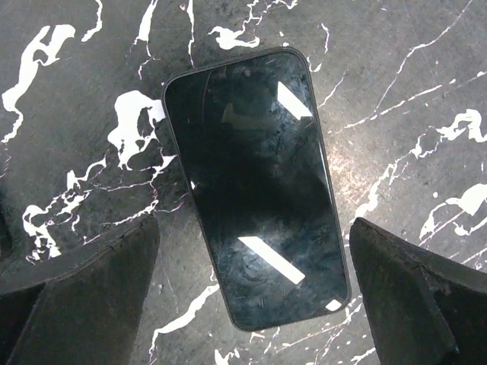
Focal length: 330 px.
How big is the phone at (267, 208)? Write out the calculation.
Real size ≈ 14.4 cm
Opposite edges: (229, 62), (297, 320)
Size in the image = √((297 − 229)² + (320 − 62)²) = 267 px
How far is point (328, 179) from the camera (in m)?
0.170
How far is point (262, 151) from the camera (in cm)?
16.3
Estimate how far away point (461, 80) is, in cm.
16.8
